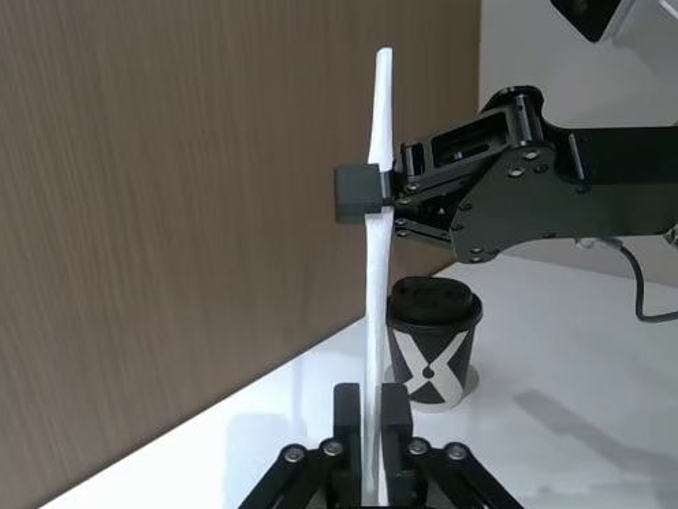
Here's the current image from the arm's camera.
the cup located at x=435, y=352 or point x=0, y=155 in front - point x=0, y=155
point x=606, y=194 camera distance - 0.200 metres
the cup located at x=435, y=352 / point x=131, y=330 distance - 0.253 metres
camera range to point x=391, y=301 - 0.470 metres
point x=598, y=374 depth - 0.531 metres
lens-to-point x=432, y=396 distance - 0.477 metres
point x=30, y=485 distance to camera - 0.397 metres
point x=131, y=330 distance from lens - 0.442 metres
